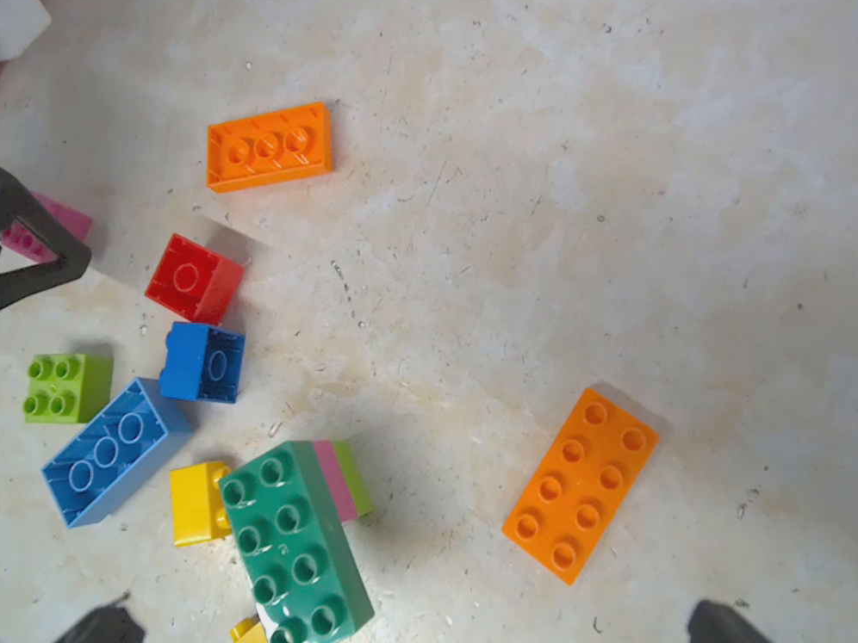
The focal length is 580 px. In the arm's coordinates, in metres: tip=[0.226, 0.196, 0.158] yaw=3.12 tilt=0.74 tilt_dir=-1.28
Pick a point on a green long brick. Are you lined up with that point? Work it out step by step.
Green long brick: pixel (295, 537)
Spot straight below the gripper: (512, 515)
Offset right in the picture ≈ -0.069 m
Offset up in the picture ≈ -0.004 m
Picture right, in the arm's axes = (cos(yaw), sin(yaw)) = (cos(3.12), sin(3.12)) = (-1.000, 0.022)
Picture up, in the arm's axes = (-sin(yaw), cos(yaw)) = (-0.022, -1.000)
Move = offset right · picture right + offset up · picture up = -0.069 · (-1.000, 0.022) + (-0.004) · (-0.022, -1.000) = (0.069, 0.002) m
Goal = tip + move = (0.226, 0.196) + (0.069, 0.002) = (0.295, 0.198) m
Distance to move = √(0.069² + 0.002²) = 0.069 m
Lined up (within 0.02 m)? 0.069 ≥ 0.02, so no
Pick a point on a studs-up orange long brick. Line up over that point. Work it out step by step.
Studs-up orange long brick: pixel (580, 485)
Spot straight below the gripper: (512, 515)
Offset right in the picture ≈ 0.026 m
Offset up in the picture ≈ 0.012 m
Picture right, in the arm's axes = (cos(yaw), sin(yaw)) = (cos(3.12), sin(3.12)) = (-1.000, 0.022)
Picture up, in the arm's axes = (-sin(yaw), cos(yaw)) = (-0.022, -1.000)
Move = offset right · picture right + offset up · picture up = 0.026 · (-1.000, 0.022) + 0.012 · (-0.022, -1.000) = (-0.026, -0.011) m
Goal = tip + move = (0.226, 0.196) + (-0.026, -0.011) = (0.200, 0.185) m
Distance to move = √((-0.026)² + (-0.011)²) = 0.028 m
Lined up before the move (within 0.02 m)? 0.028 ≥ 0.02, so no
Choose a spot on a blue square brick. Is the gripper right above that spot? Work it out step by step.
Blue square brick: pixel (204, 361)
Spot straight below the gripper: (512, 515)
Offset right in the picture ≈ -0.132 m
Offset up in the picture ≈ 0.056 m
Picture right, in the arm's axes = (cos(yaw), sin(yaw)) = (cos(3.12), sin(3.12)) = (-1.000, 0.022)
Picture up, in the arm's axes = (-sin(yaw), cos(yaw)) = (-0.022, -1.000)
Move = offset right · picture right + offset up · picture up = -0.132 · (-1.000, 0.022) + 0.056 · (-0.022, -1.000) = (0.131, -0.059) m
Goal = tip + move = (0.226, 0.196) + (0.131, -0.059) = (0.357, 0.137) m
Distance to move = √(0.131² + (-0.059)²) = 0.144 m
Lined up (within 0.02 m)? 0.144 ≥ 0.02, so no
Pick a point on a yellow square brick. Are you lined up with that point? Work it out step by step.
Yellow square brick: pixel (198, 502)
Spot straight below the gripper: (512, 515)
Offset right in the picture ≈ -0.136 m
Offset up in the picture ≈ 0.000 m
Picture right, in the arm's axes = (cos(yaw), sin(yaw)) = (cos(3.12), sin(3.12)) = (-1.000, 0.022)
Picture up, in the arm's axes = (-sin(yaw), cos(yaw)) = (-0.022, -1.000)
Move = offset right · picture right + offset up · picture up = -0.136 · (-1.000, 0.022) + 0.000 · (-0.022, -1.000) = (0.136, -0.003) m
Goal = tip + move = (0.226, 0.196) + (0.136, -0.003) = (0.362, 0.193) m
Distance to move = √(0.136² + (-0.003)²) = 0.136 m
Lined up (within 0.02 m)? 0.136 ≥ 0.02, so no
